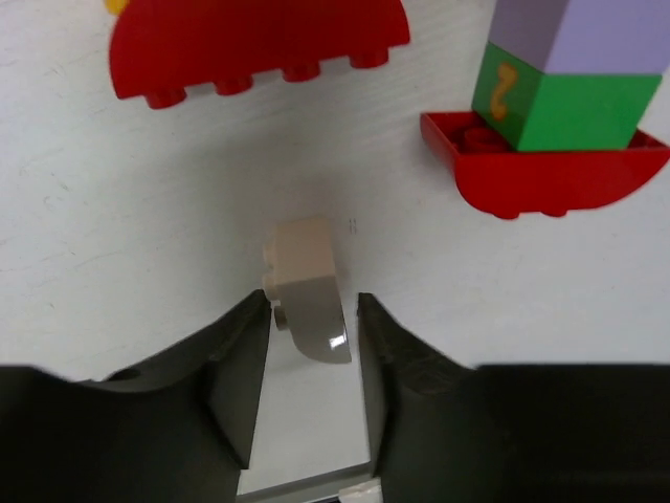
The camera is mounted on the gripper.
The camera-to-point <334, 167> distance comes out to 5.4 inches.
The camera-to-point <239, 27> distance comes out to 3.2 inches.
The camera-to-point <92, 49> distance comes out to 4.2 inches.
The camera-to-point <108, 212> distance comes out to 5.4 inches.
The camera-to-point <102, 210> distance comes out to 5.4 inches.
